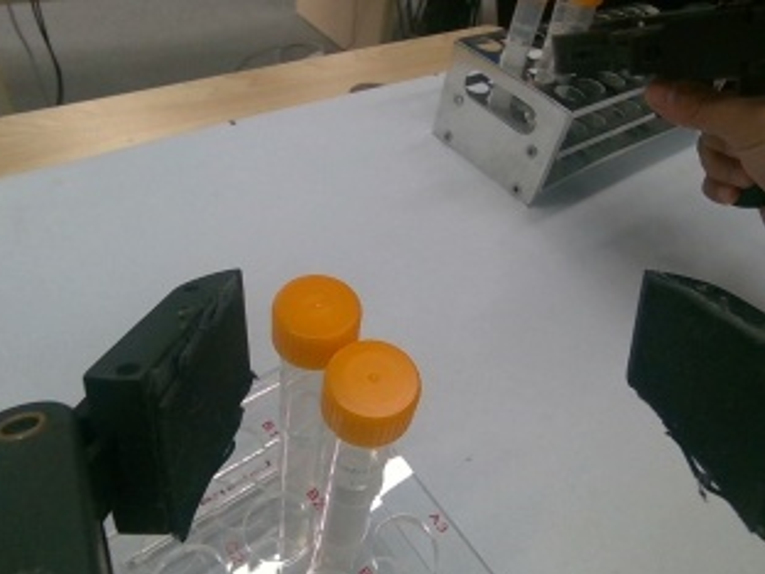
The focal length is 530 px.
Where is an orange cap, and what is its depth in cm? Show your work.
Position in the image: (371, 378)
Edges: (371, 342), (371, 447)
Size in the image = 447 - 342 = 105 px
Actual size ~ 2.2 cm
Distance from the camera = focal length * actual size / size in the image = 530 * 2.2 / 105 = 11.1 cm
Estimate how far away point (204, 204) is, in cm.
31.7
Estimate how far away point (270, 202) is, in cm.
32.8
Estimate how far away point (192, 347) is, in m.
0.074
